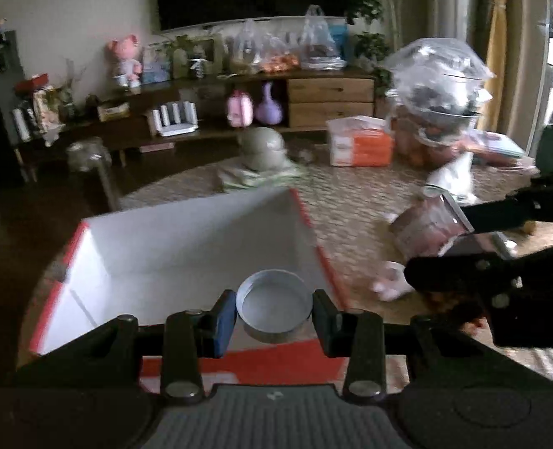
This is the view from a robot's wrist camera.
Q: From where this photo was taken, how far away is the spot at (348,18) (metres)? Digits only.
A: 1.5
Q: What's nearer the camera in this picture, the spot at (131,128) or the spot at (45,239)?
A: spot at (45,239)
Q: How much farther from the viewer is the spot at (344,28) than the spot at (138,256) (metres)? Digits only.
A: 1.2
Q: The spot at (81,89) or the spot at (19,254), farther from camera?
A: spot at (81,89)
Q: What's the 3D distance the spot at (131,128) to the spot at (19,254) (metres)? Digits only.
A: 1.0
